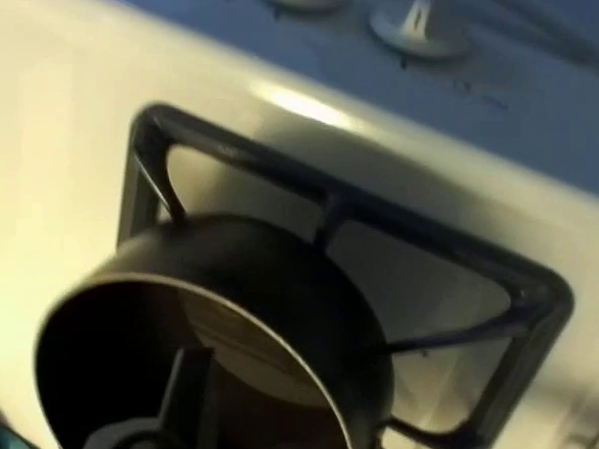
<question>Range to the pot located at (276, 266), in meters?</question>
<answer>approx. 0.373 m</answer>
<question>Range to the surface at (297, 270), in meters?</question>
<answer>approx. 0.380 m</answer>
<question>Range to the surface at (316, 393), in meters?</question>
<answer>approx. 0.476 m</answer>
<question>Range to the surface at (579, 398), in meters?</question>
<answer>approx. 0.409 m</answer>
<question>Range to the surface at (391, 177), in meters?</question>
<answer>approx. 0.391 m</answer>
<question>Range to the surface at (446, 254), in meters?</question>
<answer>approx. 0.394 m</answer>
